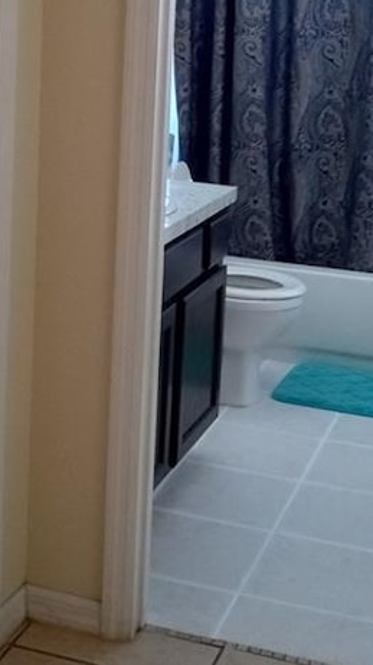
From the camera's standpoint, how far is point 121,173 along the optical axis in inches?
100

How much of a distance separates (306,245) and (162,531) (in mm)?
1892

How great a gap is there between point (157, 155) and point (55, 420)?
0.63 m

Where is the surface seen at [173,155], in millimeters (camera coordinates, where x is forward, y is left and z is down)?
(4188, 43, -604)

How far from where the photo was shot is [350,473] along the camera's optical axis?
380cm

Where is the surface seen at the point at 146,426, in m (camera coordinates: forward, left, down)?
(2.71, 0.09, 0.20)

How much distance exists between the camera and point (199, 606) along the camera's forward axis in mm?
2945

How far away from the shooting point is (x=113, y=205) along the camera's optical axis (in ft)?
8.45

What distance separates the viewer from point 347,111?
15.6 feet

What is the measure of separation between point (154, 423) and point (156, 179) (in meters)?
0.58

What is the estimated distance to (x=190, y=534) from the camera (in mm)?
3296

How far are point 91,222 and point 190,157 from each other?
7.97ft

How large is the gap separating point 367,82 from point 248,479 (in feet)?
5.79

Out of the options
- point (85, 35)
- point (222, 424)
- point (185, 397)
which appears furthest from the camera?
point (222, 424)

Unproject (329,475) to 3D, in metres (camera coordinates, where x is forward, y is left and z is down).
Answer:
(3.77, -0.42, 0.41)

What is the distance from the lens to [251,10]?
187 inches

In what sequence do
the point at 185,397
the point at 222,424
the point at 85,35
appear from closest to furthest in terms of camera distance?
the point at 85,35
the point at 185,397
the point at 222,424

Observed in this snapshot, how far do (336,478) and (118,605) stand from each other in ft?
3.78

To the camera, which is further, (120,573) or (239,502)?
(239,502)

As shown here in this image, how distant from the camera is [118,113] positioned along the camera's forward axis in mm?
2518

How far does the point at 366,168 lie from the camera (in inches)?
187

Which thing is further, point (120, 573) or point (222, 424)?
point (222, 424)
